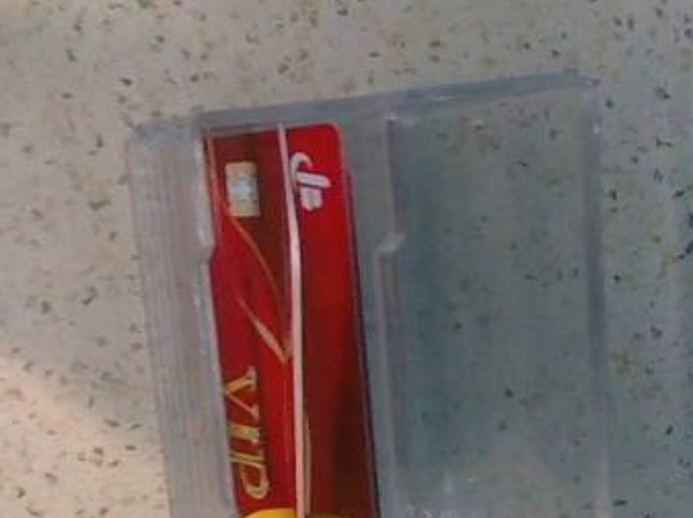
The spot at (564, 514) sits 20.9 cm from the camera.
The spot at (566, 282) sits 20.1 cm from the camera.
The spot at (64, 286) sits 18.6 cm from the camera.
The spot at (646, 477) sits 21.0 cm from the camera.
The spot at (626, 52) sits 19.6 cm from the camera.
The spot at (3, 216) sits 18.3 cm from the camera.
